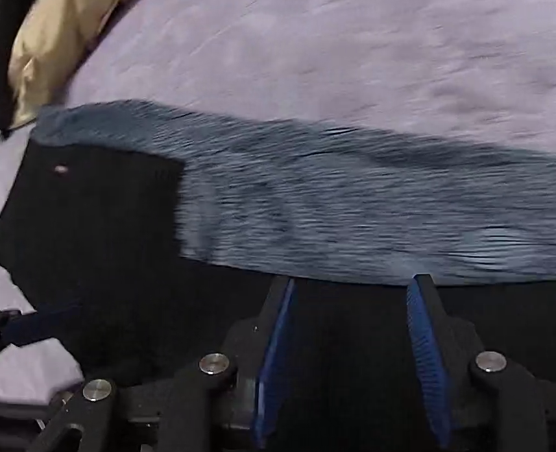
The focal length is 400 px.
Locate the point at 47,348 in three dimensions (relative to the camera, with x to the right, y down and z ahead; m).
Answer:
(-0.241, 0.129, 0.349)

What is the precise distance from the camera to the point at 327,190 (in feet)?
0.621

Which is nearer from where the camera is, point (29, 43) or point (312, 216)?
point (312, 216)

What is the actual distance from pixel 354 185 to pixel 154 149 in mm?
147

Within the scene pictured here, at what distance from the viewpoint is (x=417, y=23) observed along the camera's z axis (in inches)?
8.39

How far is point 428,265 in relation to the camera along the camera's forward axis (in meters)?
0.159

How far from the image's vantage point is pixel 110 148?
30.4cm

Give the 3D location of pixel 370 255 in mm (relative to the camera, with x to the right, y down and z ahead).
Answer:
(40, 13, 172)

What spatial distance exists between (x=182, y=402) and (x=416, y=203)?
5.30 inches

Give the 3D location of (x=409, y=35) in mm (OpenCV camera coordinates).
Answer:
(79, -118, 217)

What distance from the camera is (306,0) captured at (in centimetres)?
27.5

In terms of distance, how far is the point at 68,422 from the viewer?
0.068m

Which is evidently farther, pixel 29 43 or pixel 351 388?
pixel 29 43

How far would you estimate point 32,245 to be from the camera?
1.231 ft

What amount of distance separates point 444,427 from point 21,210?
481mm

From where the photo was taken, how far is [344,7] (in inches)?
9.80

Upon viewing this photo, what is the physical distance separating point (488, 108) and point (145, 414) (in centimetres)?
21.2

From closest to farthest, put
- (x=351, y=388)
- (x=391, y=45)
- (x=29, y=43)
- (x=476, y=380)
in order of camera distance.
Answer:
1. (x=476, y=380)
2. (x=351, y=388)
3. (x=391, y=45)
4. (x=29, y=43)

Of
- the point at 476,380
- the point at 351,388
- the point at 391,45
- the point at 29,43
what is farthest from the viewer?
the point at 29,43

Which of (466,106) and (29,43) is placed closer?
(466,106)

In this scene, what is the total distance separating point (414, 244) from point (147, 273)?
0.166 meters

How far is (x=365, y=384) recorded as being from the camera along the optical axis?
16.1cm

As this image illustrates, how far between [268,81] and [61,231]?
23.5cm
